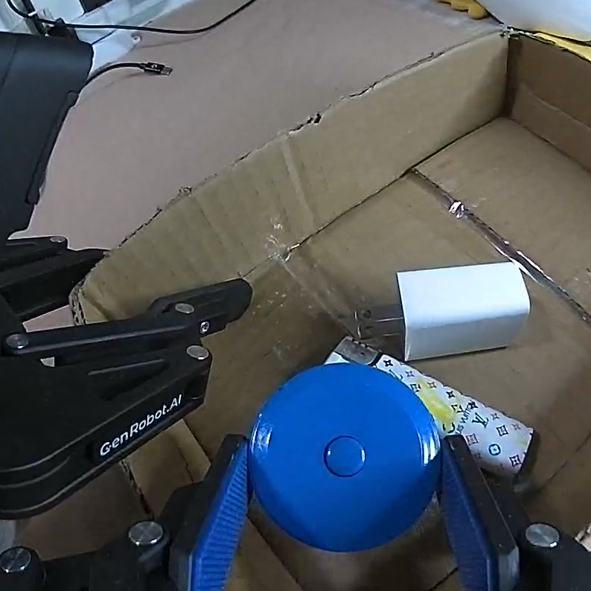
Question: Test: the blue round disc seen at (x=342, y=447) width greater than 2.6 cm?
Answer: Yes.

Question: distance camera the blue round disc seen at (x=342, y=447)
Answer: Approximately 0.111 m.

